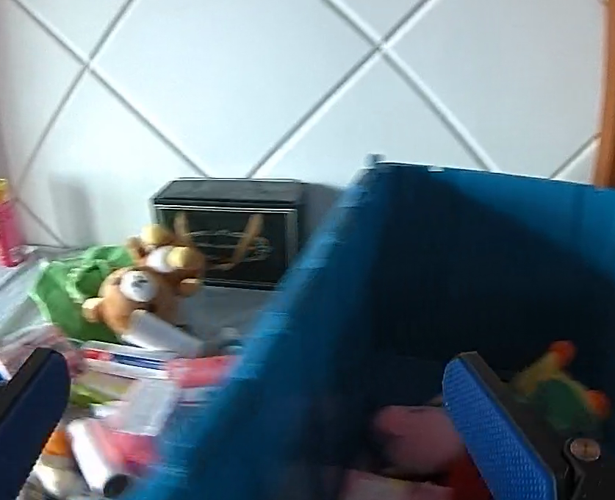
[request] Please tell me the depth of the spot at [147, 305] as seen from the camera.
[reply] The depth is 611 mm.
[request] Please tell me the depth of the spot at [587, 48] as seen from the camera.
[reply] The depth is 682 mm.
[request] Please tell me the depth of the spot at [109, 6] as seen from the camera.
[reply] The depth is 750 mm.
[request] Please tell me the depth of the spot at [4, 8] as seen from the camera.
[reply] The depth is 756 mm.
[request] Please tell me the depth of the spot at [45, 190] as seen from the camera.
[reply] The depth is 961 mm.
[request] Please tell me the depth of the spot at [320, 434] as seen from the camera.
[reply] The depth is 350 mm.
